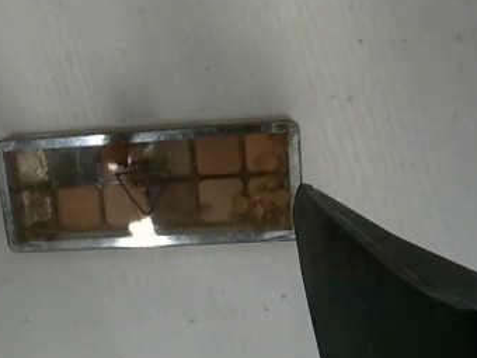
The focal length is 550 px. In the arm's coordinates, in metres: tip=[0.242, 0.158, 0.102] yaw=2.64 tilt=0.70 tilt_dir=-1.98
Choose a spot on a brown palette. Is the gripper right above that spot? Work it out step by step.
Brown palette: pixel (202, 164)
Where the gripper would land: (162, 139)
Gap right in the picture ≈ 0.017 m
Gap up in the picture ≈ -0.011 m
Picture right, in the arm's axes = (cos(yaw), sin(yaw)) = (cos(2.64), sin(2.64)) = (-0.877, 0.481)
Picture up, in the arm's axes = (-sin(yaw), cos(yaw)) = (-0.481, -0.877)
Move = gap right × picture right + gap up × picture up = 0.017 × (-0.877, 0.481) + (-0.011) × (-0.481, -0.877) = (-0.010, 0.018) m
New position = tip + move = (0.242, 0.158) + (-0.010, 0.018) = (0.232, 0.176) m
Distance to move = √((-0.010)² + 0.018²) = 0.021 m
Lined up (within 0.02 m)? 0.021 ≥ 0.02, so no
